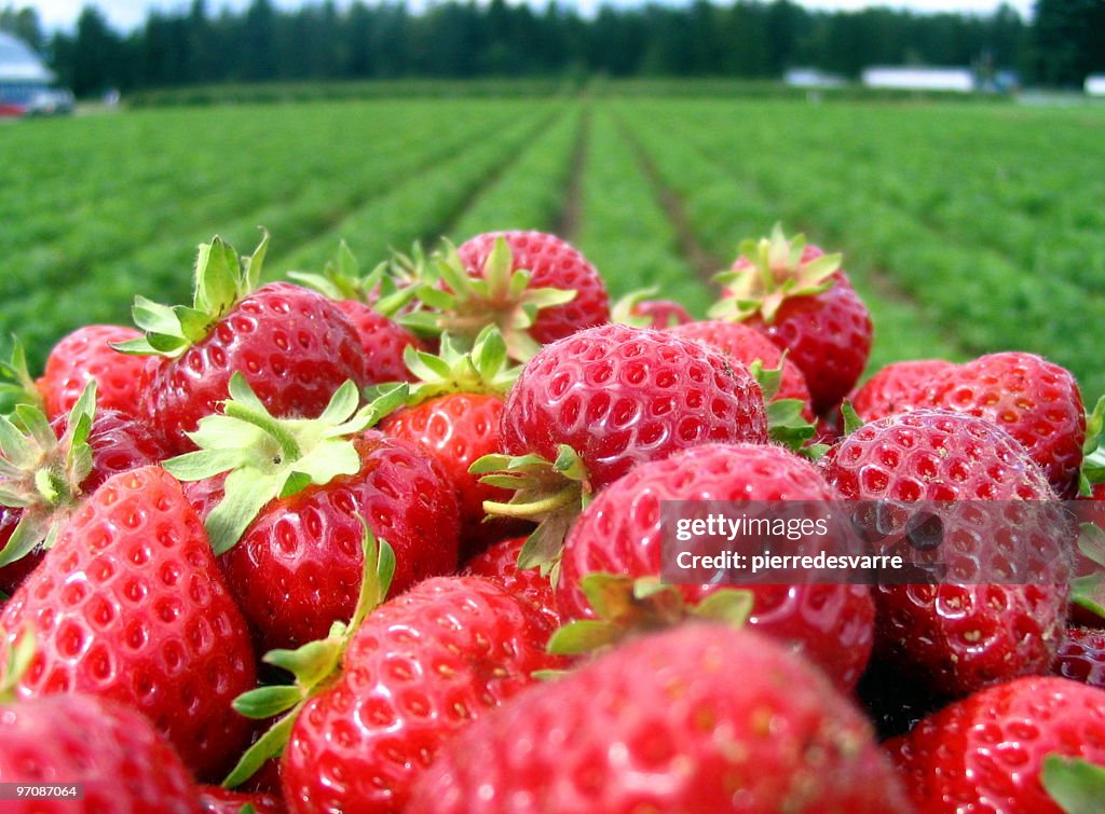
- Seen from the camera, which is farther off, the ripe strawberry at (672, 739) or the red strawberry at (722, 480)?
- the red strawberry
